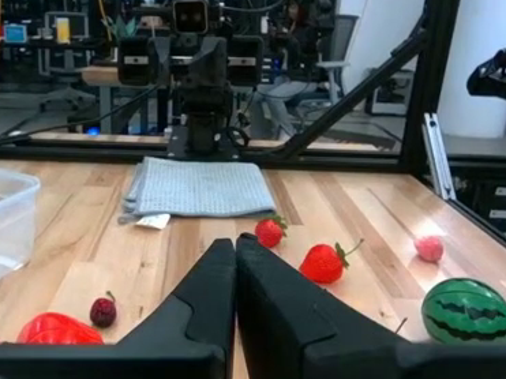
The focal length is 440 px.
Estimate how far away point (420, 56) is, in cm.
72.9
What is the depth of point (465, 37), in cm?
416.8
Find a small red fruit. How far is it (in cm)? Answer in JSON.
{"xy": [102, 311], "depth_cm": 37.2}
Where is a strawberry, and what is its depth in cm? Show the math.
Position in the image: (325, 263)
Endpoints: (314, 246), (347, 266)
Span in the image = sqrt((347 - 314)^2 + (266 - 246)^2) = 39 px
Physical span: about 3.6 cm
Depth = focal length * physical span / span in the image = 440 * 3.6 / 39 = 40.6 cm
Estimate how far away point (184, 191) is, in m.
0.643
